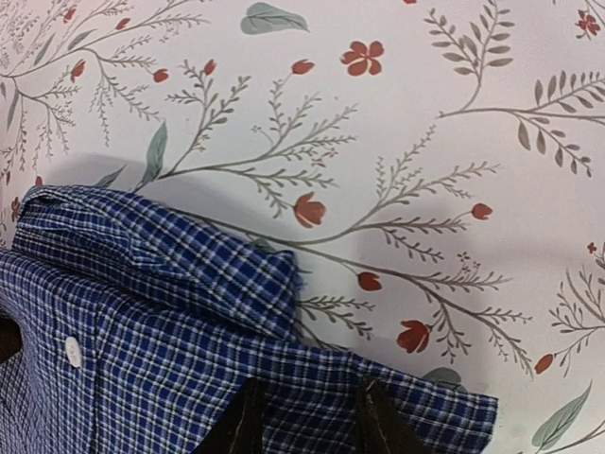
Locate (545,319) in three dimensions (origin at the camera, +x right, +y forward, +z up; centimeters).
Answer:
(8.4, 8.7, -3.3)

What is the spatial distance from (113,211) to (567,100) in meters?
0.181

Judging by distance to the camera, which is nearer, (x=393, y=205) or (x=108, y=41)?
(x=393, y=205)

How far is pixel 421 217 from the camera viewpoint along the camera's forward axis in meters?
0.100

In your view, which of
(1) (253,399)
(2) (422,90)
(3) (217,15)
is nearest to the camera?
(1) (253,399)

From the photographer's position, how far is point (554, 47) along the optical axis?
8.8 centimetres

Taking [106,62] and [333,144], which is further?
[106,62]

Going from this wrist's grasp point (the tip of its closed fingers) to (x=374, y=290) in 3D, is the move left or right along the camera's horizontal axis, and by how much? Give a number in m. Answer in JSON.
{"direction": "right", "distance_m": 0.022}

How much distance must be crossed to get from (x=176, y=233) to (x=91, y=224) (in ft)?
0.173

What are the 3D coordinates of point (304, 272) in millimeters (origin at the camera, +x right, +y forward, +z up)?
(0, 109, -16)

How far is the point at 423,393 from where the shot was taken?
0.085 meters

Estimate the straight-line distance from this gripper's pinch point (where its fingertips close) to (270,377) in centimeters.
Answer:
1.3

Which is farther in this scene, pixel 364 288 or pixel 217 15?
pixel 217 15

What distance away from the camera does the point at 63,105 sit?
5.94 inches

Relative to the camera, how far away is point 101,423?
99 millimetres

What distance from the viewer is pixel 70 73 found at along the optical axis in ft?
0.499

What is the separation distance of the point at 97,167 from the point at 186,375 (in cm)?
11.0

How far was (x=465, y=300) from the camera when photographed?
0.313 ft

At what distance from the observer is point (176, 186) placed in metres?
0.124

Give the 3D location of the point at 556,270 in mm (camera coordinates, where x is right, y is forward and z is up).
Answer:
(87, 87, -15)

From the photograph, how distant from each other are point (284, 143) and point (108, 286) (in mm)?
89

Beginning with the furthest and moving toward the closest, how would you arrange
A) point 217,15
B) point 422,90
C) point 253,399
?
1. point 217,15
2. point 422,90
3. point 253,399

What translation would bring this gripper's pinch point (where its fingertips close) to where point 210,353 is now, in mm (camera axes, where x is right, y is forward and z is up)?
(-32, 3, 11)

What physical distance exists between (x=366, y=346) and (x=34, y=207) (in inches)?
6.95

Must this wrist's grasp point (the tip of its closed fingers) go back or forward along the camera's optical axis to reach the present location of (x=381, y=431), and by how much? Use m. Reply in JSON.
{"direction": "back", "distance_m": 0.027}

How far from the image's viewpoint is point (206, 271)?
102 mm

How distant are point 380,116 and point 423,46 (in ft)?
0.112
